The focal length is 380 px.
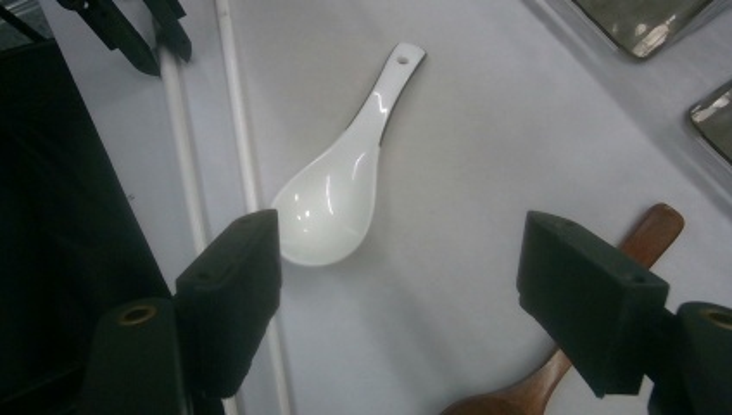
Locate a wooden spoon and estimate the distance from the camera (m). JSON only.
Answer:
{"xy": [649, 234], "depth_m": 0.170}

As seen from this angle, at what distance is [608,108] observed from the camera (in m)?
0.198

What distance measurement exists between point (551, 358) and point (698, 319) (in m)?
0.100

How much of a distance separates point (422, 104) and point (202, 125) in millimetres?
114

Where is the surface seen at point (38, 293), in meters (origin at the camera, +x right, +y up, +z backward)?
(-0.173, -0.045, -0.197)

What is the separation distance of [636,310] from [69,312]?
24.6cm

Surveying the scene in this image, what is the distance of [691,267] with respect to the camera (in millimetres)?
173

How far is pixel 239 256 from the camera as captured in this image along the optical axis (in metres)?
0.076

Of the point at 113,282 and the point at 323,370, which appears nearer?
the point at 323,370

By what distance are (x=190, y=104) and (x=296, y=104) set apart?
55mm

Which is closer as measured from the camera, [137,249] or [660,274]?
[660,274]

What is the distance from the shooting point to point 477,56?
0.206 m

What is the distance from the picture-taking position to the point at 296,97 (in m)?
0.197

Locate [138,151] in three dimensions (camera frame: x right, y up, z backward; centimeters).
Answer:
(-11.3, 2.9, -18.6)

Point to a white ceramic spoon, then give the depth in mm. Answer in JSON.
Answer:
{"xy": [340, 192], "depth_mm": 167}

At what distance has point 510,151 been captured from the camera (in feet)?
0.621

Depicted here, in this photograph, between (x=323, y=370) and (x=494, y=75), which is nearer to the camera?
(x=323, y=370)

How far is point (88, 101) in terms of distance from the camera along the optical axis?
194 millimetres

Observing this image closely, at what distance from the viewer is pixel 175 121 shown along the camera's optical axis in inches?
7.54
